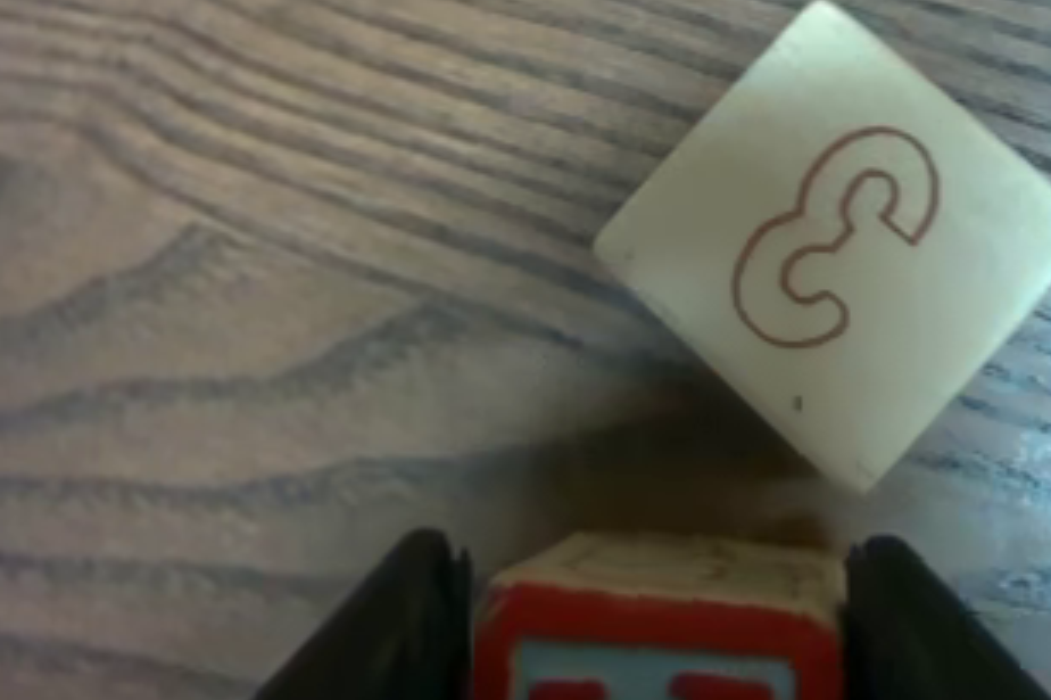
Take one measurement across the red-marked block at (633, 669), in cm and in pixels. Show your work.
Actual size ~ 2.6 cm
Edge pixels: (472, 669), (841, 669)
Size in pixels = 841 - 472 = 369 px
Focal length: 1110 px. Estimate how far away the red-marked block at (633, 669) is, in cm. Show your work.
Depth = focal length * actual size / size in pixels = 1110 * 2.6 / 369 = 7.8 cm
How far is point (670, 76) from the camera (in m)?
0.13
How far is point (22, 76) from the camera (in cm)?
13.9
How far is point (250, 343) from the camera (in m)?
0.13
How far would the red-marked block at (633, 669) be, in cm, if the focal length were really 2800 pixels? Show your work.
Depth = focal length * actual size / size in pixels = 2800 * 2.6 / 369 = 19.7 cm
